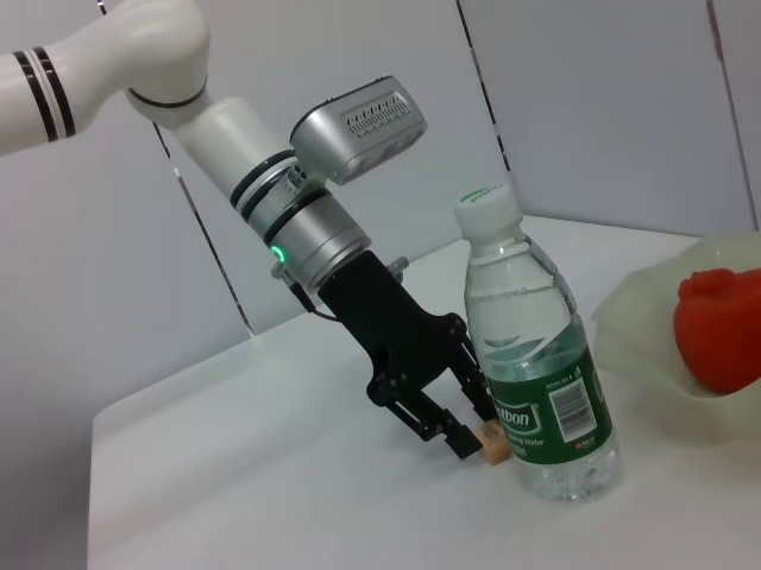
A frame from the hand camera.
> Report the longest visible dimension of the bottle at pixel (x=524, y=323). No need to be exact.
18 centimetres.
> How far back from the lens is the bottle at pixel (x=524, y=323)? No need to be exact.
37 centimetres.
> To pick up the bottle at pixel (x=524, y=323), how wide is it across? No need to be exact.
6 centimetres.
